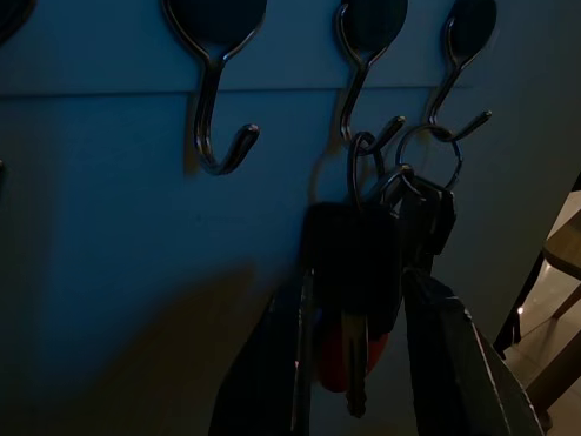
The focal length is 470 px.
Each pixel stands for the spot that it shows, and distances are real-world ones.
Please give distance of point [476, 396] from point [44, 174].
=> Approximately 0.083 metres.
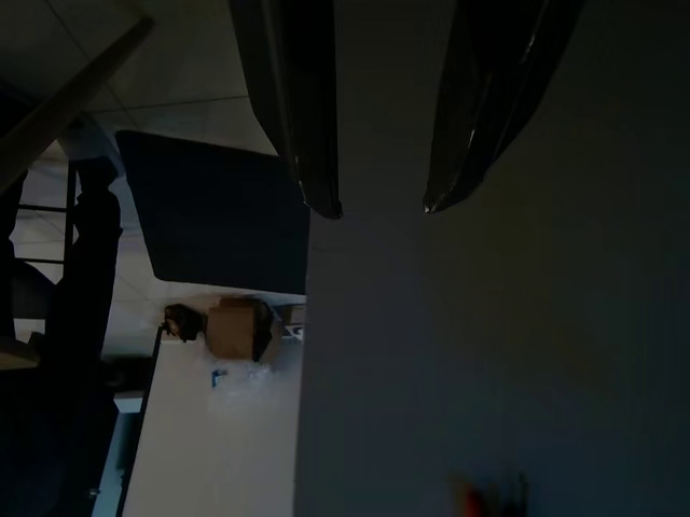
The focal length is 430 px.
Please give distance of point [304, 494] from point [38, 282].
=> Approximately 0.978 metres.
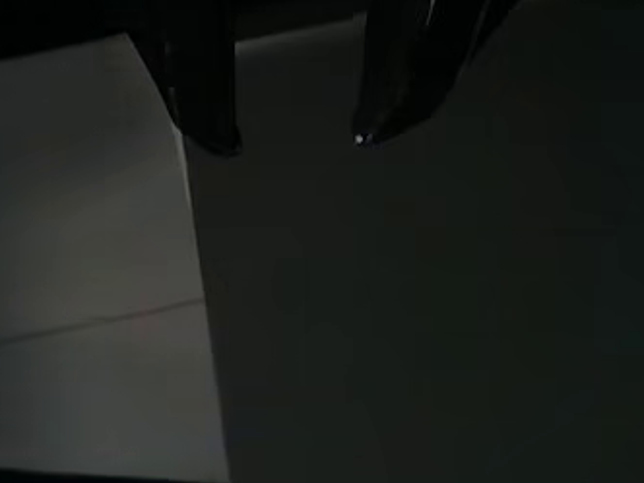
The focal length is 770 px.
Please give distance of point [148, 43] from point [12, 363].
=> Approximately 0.767 metres.
